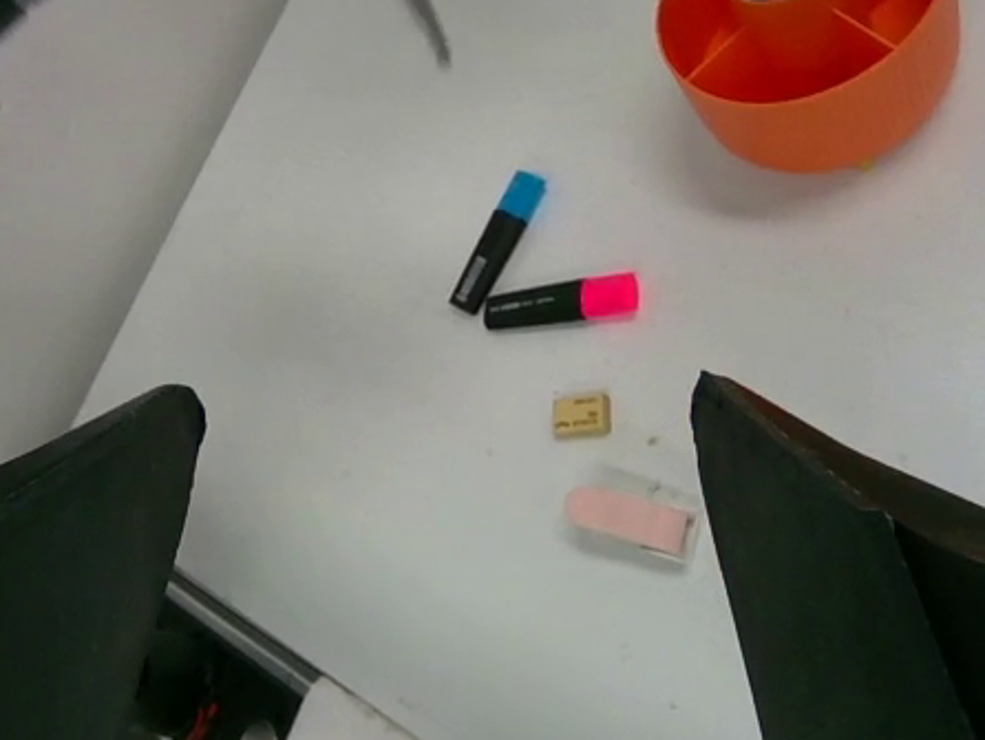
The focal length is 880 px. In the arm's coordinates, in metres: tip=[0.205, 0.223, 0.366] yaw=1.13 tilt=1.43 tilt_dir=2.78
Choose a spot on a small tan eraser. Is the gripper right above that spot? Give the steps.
Small tan eraser: pixel (581, 409)
Spot straight below the gripper: (850, 644)
Gap right in the picture ≈ -0.119 m
Gap up in the picture ≈ 0.137 m
Picture right, in the arm's axes = (cos(yaw), sin(yaw)) = (cos(1.13), sin(1.13)) = (0.427, 0.904)
Picture up, in the arm's axes = (-sin(yaw), cos(yaw)) = (-0.904, 0.427)
Move = gap right × picture right + gap up × picture up = -0.119 × (0.427, 0.904) + 0.137 × (-0.904, 0.427) = (-0.175, -0.049) m
Goal = tip + move = (0.205, 0.223) + (-0.175, -0.049) = (0.030, 0.174) m
Length of the move = √((-0.175)² + (-0.049)²) = 0.182 m
Lined up (within 0.02 m)? 0.182 ≥ 0.02, so no
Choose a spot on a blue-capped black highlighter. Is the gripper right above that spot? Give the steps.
Blue-capped black highlighter: pixel (498, 244)
Spot straight below the gripper: (850, 644)
Gap right in the picture ≈ -0.166 m
Gap up in the picture ≈ 0.265 m
Picture right, in the arm's axes = (cos(yaw), sin(yaw)) = (cos(1.13), sin(1.13)) = (0.427, 0.904)
Picture up, in the arm's axes = (-sin(yaw), cos(yaw)) = (-0.904, 0.427)
Move = gap right × picture right + gap up × picture up = -0.166 × (0.427, 0.904) + 0.265 × (-0.904, 0.427) = (-0.310, -0.037) m
Goal = tip + move = (0.205, 0.223) + (-0.310, -0.037) = (-0.105, 0.186) m
Length of the move = √((-0.310)² + (-0.037)²) = 0.312 m
Lined up (within 0.02 m)? 0.312 ≥ 0.02, so no
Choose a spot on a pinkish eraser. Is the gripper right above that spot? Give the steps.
Pinkish eraser: pixel (630, 515)
Spot straight below the gripper: (850, 644)
Gap right in the picture ≈ -0.088 m
Gap up in the picture ≈ 0.066 m
Picture right, in the arm's axes = (cos(yaw), sin(yaw)) = (cos(1.13), sin(1.13)) = (0.427, 0.904)
Picture up, in the arm's axes = (-sin(yaw), cos(yaw)) = (-0.904, 0.427)
Move = gap right × picture right + gap up × picture up = -0.088 × (0.427, 0.904) + 0.066 × (-0.904, 0.427) = (-0.097, -0.051) m
Goal = tip + move = (0.205, 0.223) + (-0.097, -0.051) = (0.108, 0.172) m
Length of the move = √((-0.097)² + (-0.051)²) = 0.110 m
Lined up (within 0.02 m)? 0.110 ≥ 0.02, so no
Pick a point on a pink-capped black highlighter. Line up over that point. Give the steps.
Pink-capped black highlighter: pixel (559, 301)
Spot straight below the gripper: (850, 644)
Gap right in the picture ≈ -0.125 m
Gap up in the picture ≈ 0.208 m
Picture right, in the arm's axes = (cos(yaw), sin(yaw)) = (cos(1.13), sin(1.13)) = (0.427, 0.904)
Picture up, in the arm's axes = (-sin(yaw), cos(yaw)) = (-0.904, 0.427)
Move = gap right × picture right + gap up × picture up = -0.125 × (0.427, 0.904) + 0.208 × (-0.904, 0.427) = (-0.241, -0.024) m
Goal = tip + move = (0.205, 0.223) + (-0.241, -0.024) = (-0.036, 0.199) m
Length of the move = √((-0.241)² + (-0.024)²) = 0.242 m
Lined up before the move (within 0.02 m)? 0.242 ≥ 0.02, so no
